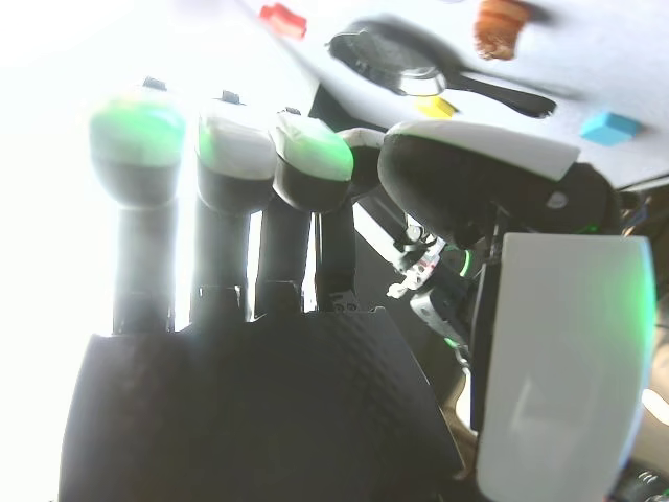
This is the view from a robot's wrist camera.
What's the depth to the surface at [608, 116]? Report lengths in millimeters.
331 mm, roughly.
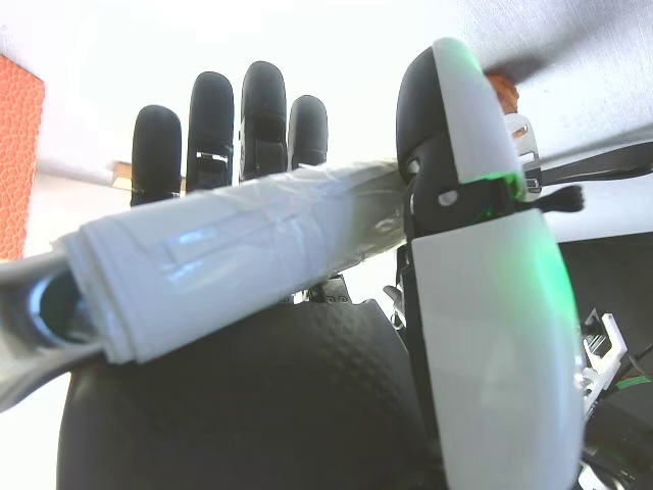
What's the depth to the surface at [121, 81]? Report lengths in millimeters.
177 mm, roughly.
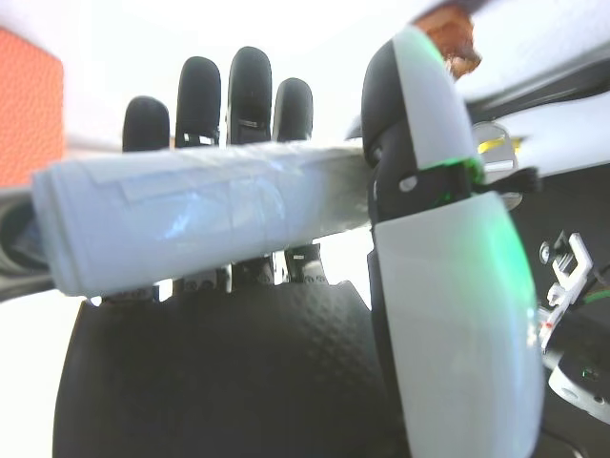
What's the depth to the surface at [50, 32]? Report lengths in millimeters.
168 mm, roughly.
